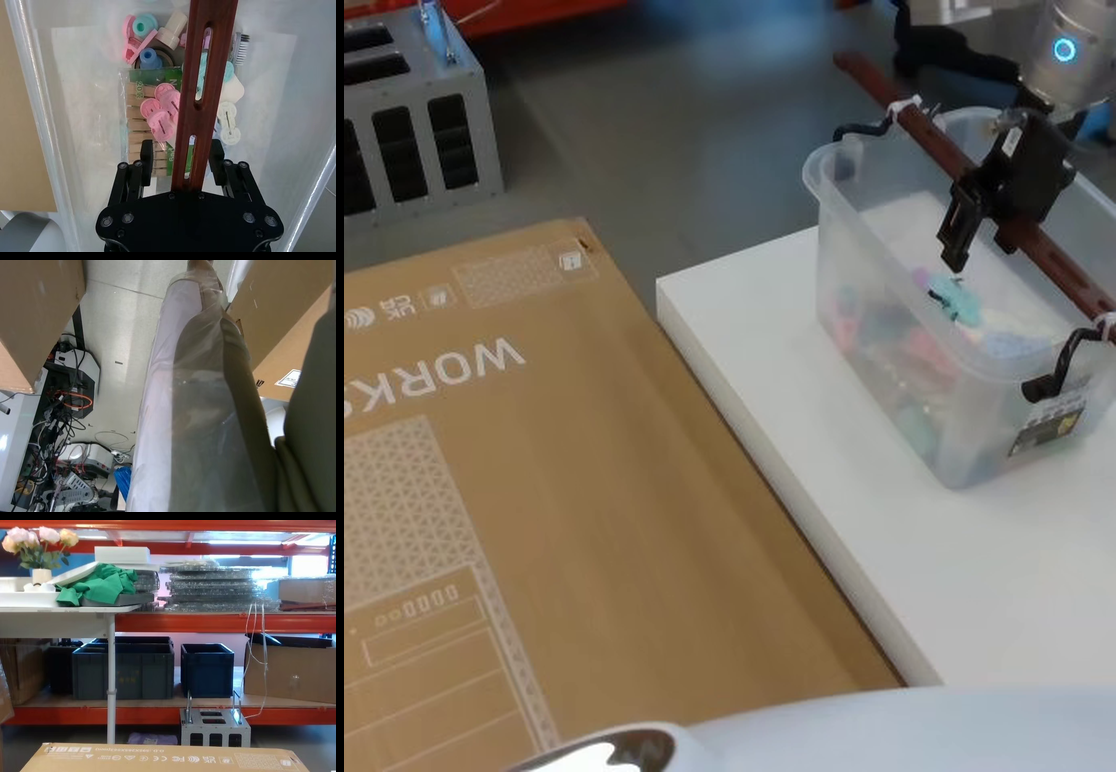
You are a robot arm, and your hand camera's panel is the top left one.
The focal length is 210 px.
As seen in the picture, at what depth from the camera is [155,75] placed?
0.244 m

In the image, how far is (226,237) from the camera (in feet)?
0.325

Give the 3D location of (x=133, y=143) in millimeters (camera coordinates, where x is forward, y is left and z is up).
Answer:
(271, 44, -22)

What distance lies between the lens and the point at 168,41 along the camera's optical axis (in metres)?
0.231

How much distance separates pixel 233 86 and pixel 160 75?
92mm

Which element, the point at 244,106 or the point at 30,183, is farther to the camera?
the point at 30,183

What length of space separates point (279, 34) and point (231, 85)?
0.076 metres

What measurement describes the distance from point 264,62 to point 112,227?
0.245 meters

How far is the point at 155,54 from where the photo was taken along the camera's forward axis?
9.08 inches

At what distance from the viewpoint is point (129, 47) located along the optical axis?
23.5cm

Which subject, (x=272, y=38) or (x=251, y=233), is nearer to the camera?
(x=251, y=233)

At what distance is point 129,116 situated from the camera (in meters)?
0.263

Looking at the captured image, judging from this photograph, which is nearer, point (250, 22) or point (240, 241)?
point (240, 241)

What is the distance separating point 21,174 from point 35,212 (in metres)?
0.177

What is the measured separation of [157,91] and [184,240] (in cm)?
17.1

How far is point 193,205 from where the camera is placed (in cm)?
11.7

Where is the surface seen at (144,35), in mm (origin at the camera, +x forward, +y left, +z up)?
(227, 25, 100)

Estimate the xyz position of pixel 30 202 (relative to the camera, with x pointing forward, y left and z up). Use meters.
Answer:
(0.432, 0.289, -0.161)

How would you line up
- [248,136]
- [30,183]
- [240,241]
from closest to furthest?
[240,241]
[248,136]
[30,183]

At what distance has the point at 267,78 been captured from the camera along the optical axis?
260 mm

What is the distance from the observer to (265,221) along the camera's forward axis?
10.6 centimetres

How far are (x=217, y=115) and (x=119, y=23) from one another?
0.159 m

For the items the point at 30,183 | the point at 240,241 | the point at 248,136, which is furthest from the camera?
the point at 30,183
